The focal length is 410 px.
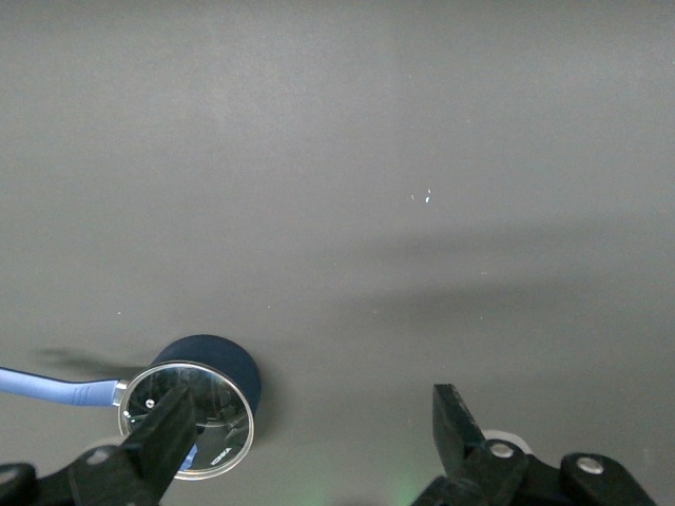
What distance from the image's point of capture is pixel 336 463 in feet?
2.07

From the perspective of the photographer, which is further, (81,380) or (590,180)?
(81,380)

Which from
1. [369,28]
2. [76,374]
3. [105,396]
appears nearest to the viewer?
[369,28]

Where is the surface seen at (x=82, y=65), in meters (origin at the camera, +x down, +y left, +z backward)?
(-0.227, 0.305, -0.479)

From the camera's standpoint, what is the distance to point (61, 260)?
54.4cm

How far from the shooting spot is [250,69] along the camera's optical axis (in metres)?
0.48

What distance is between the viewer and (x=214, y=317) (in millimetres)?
566

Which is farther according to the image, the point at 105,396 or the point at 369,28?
the point at 105,396

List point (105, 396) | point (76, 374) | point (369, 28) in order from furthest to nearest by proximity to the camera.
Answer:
point (76, 374), point (105, 396), point (369, 28)

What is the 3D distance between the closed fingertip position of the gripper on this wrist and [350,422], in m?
0.48

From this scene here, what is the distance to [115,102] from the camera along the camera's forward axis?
1.607 ft

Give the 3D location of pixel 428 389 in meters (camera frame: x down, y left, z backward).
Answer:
(0.192, -0.128, -0.594)

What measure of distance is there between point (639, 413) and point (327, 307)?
0.49 metres

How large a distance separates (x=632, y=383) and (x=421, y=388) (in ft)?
1.01

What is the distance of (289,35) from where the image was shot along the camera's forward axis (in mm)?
469

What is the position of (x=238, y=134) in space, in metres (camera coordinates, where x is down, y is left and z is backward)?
(-0.151, 0.125, -0.499)

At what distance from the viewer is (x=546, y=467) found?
106 millimetres

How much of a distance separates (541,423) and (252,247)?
0.50m

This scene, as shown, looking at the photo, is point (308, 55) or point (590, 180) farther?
point (590, 180)

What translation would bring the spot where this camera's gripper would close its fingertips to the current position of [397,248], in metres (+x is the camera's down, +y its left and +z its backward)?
(-0.074, -0.084, -0.373)

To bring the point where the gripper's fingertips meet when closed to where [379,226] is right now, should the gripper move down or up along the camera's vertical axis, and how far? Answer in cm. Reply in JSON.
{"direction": "up", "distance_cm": 10.3}

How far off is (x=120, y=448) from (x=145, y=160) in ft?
1.55

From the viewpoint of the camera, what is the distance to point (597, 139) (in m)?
0.50

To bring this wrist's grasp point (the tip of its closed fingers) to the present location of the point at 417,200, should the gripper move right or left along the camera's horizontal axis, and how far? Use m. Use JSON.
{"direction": "right", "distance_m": 0.107}

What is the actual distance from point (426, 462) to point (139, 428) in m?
0.61

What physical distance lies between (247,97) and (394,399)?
0.46 m

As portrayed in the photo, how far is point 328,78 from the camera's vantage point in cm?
48.1
